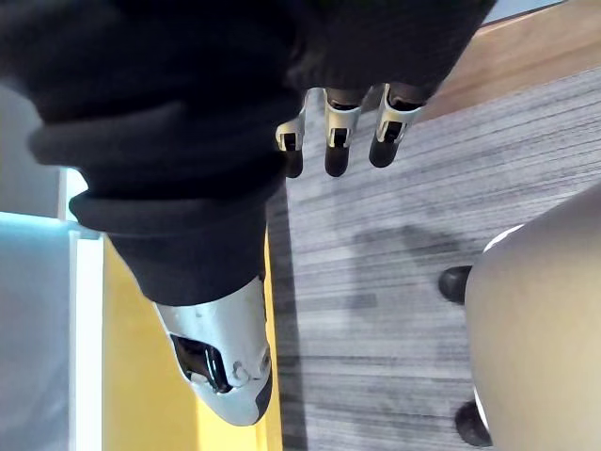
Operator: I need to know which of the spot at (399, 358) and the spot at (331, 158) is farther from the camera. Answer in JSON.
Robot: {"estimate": "spot at (399, 358)"}
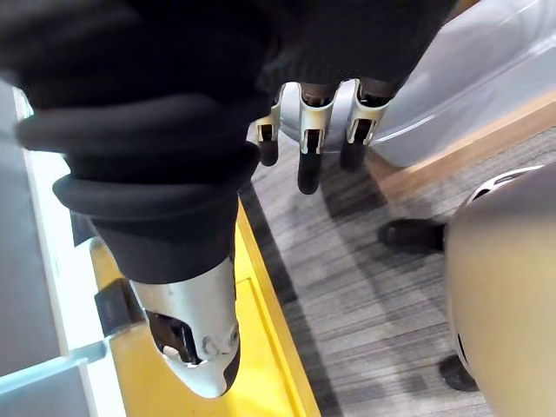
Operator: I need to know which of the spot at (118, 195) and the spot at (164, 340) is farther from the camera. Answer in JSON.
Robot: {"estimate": "spot at (164, 340)"}
